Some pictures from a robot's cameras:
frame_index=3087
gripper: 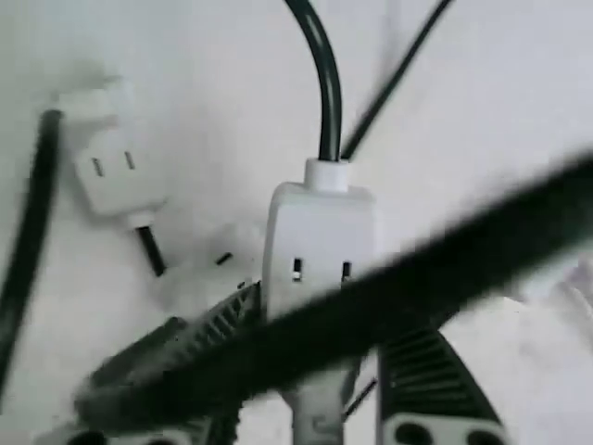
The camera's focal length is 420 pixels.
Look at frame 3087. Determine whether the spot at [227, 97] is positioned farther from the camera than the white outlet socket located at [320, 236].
yes
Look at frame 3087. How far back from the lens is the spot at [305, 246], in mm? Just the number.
101
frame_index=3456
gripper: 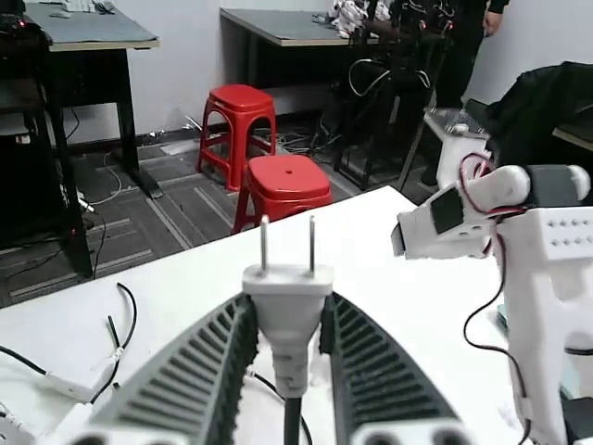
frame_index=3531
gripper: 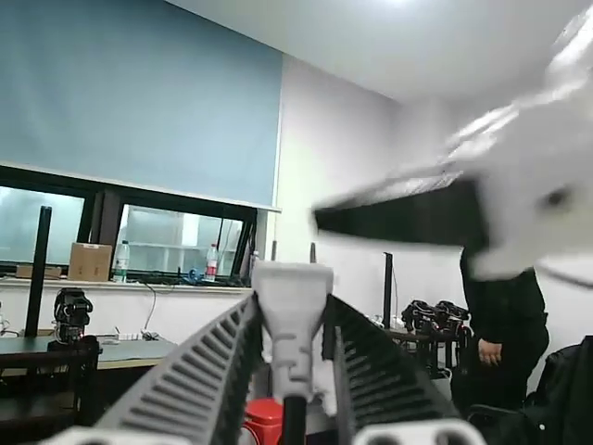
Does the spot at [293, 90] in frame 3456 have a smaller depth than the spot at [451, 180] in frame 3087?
no
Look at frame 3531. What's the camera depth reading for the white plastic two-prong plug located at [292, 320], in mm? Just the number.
117
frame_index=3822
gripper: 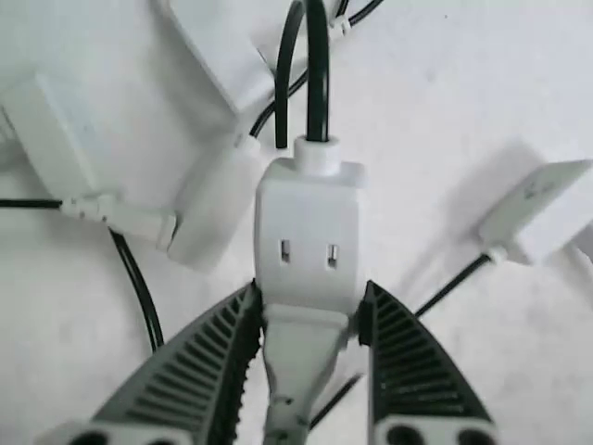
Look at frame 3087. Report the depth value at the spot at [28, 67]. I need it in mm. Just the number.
177
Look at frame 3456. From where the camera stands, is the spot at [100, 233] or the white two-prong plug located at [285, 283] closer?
white two-prong plug located at [285, 283]
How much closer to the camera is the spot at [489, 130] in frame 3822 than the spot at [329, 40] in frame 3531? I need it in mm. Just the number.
1906
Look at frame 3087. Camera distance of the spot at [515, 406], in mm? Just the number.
201
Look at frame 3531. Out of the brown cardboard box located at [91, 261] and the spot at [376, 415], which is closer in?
spot at [376, 415]
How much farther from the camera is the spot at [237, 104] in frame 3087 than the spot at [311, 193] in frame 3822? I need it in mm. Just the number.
84
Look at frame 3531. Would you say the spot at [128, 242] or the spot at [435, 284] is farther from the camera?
spot at [435, 284]
